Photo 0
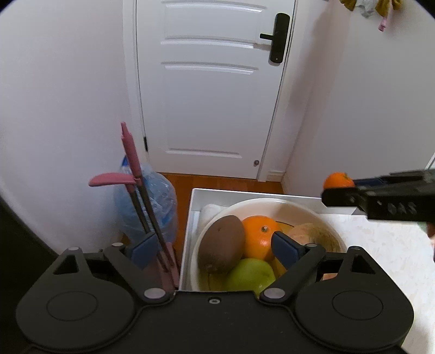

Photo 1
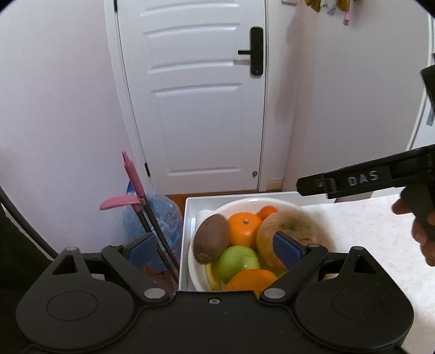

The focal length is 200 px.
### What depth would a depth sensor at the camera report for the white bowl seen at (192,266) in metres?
0.234 metres.

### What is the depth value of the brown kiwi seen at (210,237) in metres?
0.236 metres.

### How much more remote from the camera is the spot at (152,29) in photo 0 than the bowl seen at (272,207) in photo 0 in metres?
0.469 metres.

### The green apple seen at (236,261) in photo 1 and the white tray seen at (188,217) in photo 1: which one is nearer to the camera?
The green apple.

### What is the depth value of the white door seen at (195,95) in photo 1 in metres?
1.029 metres.

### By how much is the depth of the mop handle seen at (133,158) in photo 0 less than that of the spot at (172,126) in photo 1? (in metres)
0.801 metres.

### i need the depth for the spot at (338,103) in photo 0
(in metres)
0.715 metres.

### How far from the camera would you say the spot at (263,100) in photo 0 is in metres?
1.016 metres.

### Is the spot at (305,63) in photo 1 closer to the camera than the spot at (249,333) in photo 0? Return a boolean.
False

